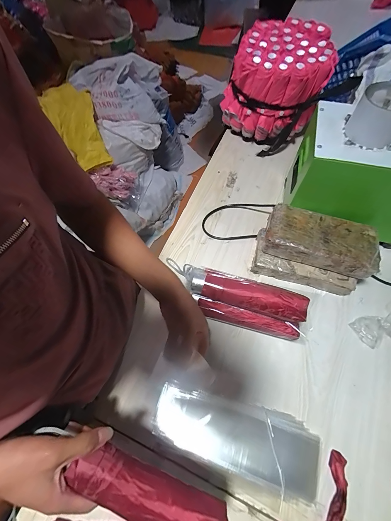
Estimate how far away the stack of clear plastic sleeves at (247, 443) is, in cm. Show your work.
Endpoints: (156, 406), (318, 466)
Real size ≈ 32.9 cm
Size in pixels = sqrt((318 - 156)^2 + (466 - 406)^2) = 173 px
Focal length ≈ 230 px
Depth = focal length * real size / size in pixels = 230 * 32.9 / 173 = 43.7 cm
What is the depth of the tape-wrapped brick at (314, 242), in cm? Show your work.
Endpoints: (266, 226), (380, 257)
Real size ≈ 27.0 cm
Size in pixels = sqrt((380 - 266)^2 + (257 - 226)^2) = 118 px
Depth = focal length * real size / size in pixels = 230 * 27.0 / 118 = 52.6 cm
